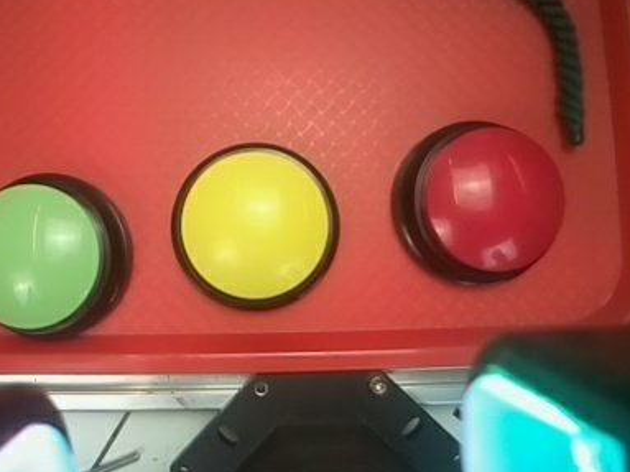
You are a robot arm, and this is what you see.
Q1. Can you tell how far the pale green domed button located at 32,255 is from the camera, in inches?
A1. 9.8 inches.

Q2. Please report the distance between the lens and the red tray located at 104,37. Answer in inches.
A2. Somewhere near 11.5 inches.

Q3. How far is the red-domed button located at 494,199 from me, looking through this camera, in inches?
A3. I'd estimate 10.6 inches.

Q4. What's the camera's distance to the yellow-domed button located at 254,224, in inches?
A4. 10.3 inches.

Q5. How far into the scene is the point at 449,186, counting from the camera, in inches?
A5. It's roughly 10.7 inches from the lens.

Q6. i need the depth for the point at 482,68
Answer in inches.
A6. Maybe 12.3 inches.

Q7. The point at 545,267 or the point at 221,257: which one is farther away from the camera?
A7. The point at 545,267 is the more distant one.

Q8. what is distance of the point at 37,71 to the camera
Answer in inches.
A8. 11.3 inches, roughly.

